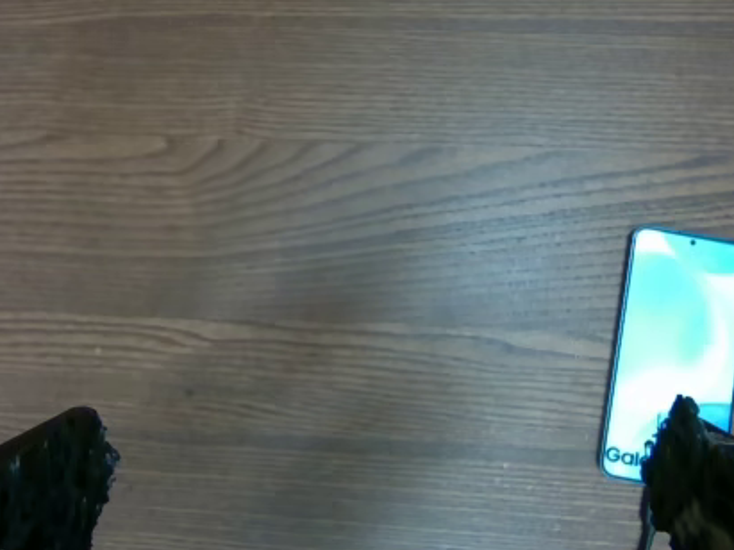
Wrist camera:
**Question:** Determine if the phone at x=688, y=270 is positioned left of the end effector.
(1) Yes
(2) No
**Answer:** (2)

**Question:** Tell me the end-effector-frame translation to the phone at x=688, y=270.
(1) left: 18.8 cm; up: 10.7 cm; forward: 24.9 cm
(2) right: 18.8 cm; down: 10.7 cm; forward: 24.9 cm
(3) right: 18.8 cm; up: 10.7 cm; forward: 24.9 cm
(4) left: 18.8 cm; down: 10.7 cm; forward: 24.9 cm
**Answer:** (2)

